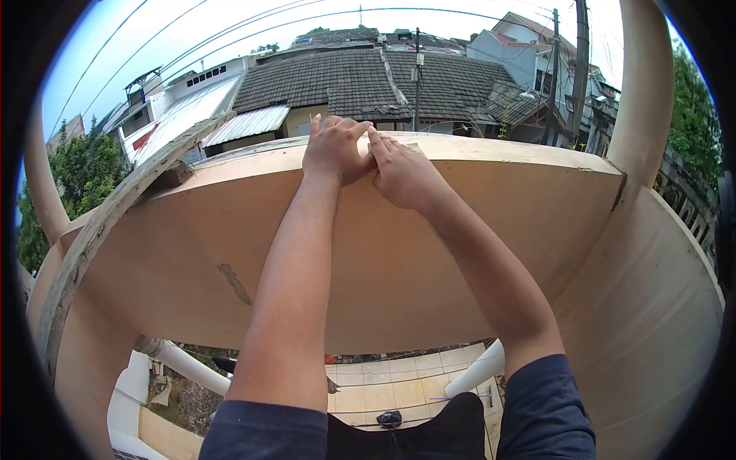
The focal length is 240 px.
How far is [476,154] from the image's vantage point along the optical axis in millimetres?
417

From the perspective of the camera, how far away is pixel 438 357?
3252 mm

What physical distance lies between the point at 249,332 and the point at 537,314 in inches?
12.41

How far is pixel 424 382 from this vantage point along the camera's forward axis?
2.77 meters

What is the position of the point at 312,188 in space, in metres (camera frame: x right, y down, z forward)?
(-0.086, -0.057, 0.309)

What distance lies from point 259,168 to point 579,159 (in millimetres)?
837

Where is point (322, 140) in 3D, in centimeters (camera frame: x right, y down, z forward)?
(-8.7, -14.6, 35.5)

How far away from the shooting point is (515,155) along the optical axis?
0.42 meters

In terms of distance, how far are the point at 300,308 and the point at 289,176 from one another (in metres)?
0.27

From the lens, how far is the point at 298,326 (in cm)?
17.4

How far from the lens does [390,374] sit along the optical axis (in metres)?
3.09

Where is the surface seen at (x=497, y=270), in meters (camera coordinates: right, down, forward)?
(0.145, 0.048, 0.250)

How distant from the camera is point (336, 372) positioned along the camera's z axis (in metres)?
3.05

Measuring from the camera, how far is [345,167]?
13.62 inches

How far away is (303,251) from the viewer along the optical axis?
0.754 feet
